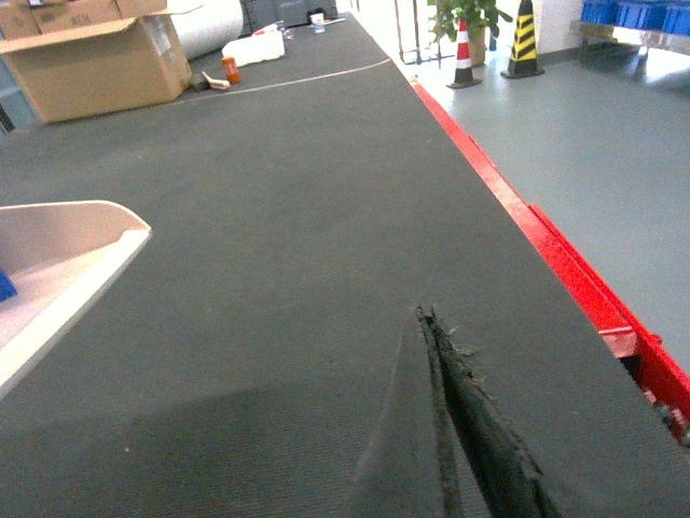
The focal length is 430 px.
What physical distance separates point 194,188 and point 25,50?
1.026 metres

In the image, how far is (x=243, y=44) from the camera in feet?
5.848

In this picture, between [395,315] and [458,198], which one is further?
[458,198]

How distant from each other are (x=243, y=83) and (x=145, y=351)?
1259mm

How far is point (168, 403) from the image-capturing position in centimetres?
36.3

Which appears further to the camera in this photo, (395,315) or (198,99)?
(198,99)

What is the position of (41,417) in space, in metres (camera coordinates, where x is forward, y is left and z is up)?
(0.371, 0.269, -0.129)

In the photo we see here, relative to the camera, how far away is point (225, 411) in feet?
1.137

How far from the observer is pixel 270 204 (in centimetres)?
67.0

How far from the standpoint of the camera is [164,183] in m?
0.807

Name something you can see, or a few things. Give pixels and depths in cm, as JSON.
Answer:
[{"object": "tabletop", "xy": [325, 216], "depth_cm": 60.8}]

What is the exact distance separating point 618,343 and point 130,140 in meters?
1.133

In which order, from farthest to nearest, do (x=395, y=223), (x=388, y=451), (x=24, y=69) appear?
(x=24, y=69) → (x=395, y=223) → (x=388, y=451)

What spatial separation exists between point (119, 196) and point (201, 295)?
1.402ft

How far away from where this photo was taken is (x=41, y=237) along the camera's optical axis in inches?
11.31

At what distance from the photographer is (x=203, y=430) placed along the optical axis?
0.334 metres

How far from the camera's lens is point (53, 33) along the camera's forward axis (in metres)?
1.300

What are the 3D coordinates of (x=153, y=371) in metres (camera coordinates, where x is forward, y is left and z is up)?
(0.399, 0.185, -0.096)
